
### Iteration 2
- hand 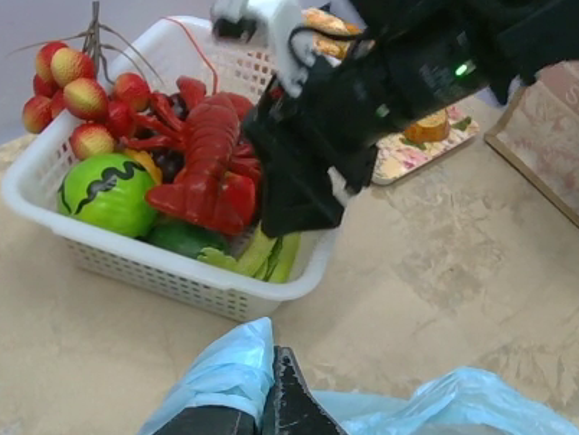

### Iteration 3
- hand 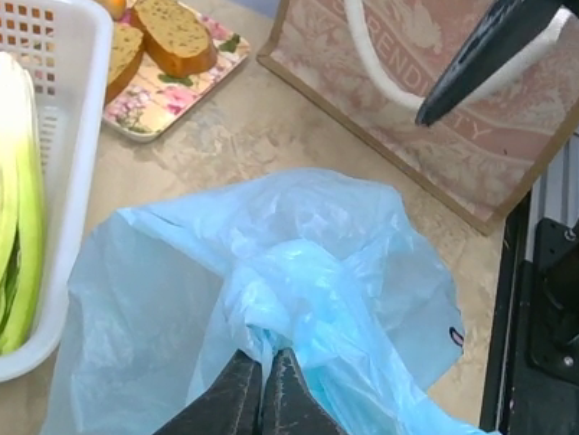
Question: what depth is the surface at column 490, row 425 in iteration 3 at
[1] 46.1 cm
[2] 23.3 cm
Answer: 1

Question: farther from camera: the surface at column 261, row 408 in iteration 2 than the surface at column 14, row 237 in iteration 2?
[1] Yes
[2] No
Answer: 2

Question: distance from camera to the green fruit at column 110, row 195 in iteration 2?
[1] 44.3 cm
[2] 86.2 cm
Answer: 1

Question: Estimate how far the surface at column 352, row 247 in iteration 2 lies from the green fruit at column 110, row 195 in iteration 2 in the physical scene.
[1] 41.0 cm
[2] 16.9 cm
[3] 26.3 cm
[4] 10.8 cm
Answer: 3

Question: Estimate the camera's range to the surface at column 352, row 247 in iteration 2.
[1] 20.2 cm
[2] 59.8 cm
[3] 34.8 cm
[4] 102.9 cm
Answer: 2

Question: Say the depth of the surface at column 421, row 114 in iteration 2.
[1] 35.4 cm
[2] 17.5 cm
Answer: 1

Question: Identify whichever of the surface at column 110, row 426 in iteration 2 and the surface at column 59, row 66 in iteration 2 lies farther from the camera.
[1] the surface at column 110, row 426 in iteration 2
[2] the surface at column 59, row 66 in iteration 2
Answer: 2

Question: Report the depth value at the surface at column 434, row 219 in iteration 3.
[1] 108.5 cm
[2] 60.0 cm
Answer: 2

